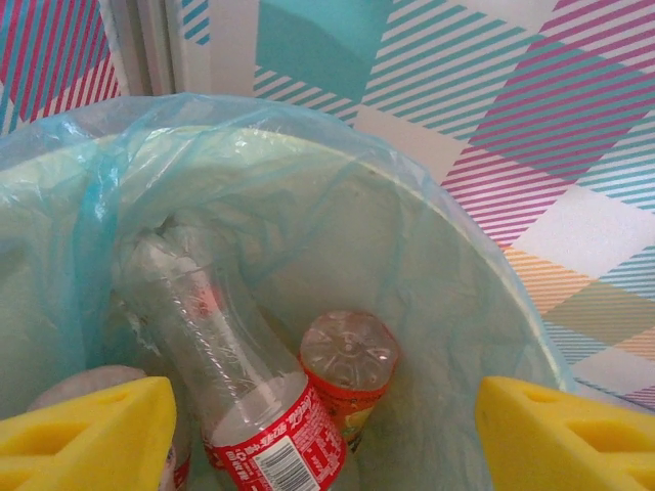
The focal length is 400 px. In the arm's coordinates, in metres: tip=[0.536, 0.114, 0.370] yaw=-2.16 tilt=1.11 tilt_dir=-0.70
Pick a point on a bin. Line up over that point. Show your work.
Bin: at (338, 222)
Going straight down, the gripper lands at: (269, 472)
Error right in the image ≈ 0.027 m
Error up in the image ≈ 0.123 m
Image right, in the arm's axes = (cos(yaw), sin(yaw)) = (cos(-2.16), sin(-2.16)) = (-0.556, -0.831)
Image up, in the arm's axes = (-sin(yaw), cos(yaw)) = (0.831, -0.556)
Move = error right × image right + error up × image up = 0.027 × (-0.556, -0.831) + 0.123 × (0.831, -0.556) = (0.087, -0.091) m
Target = tip + move = (0.536, 0.114) + (0.087, -0.091) = (0.623, 0.023) m
Distance to move = √(0.087² + (-0.091)²) = 0.126 m
Lined up before the move (within 0.02 m)? 0.126 ≥ 0.02, so no
